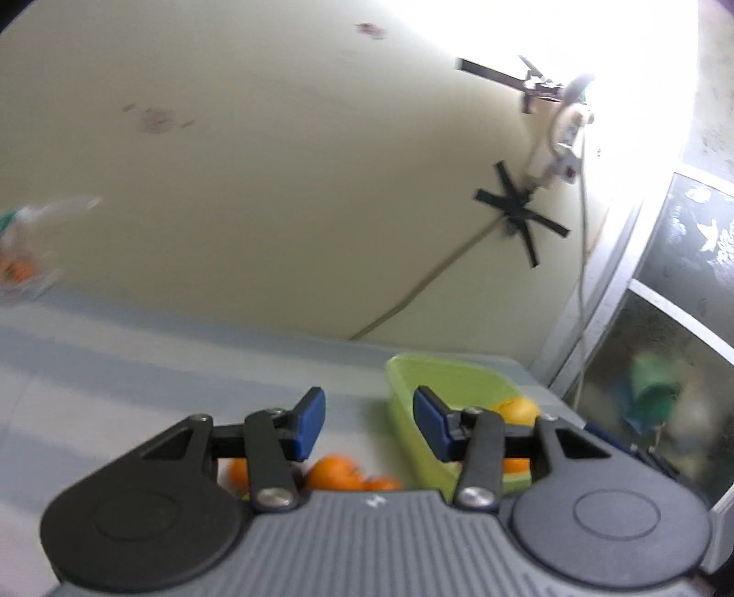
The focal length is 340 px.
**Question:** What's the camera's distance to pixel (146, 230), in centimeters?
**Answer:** About 31.2 centimeters.

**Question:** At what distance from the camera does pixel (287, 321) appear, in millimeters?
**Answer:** About 434 millimeters.

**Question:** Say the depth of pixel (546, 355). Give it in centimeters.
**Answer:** About 65.5 centimeters.

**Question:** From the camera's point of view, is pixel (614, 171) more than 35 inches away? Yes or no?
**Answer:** No.

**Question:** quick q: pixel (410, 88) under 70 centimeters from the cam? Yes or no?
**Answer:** Yes.

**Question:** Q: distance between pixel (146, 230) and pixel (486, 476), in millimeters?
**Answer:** About 395 millimeters.

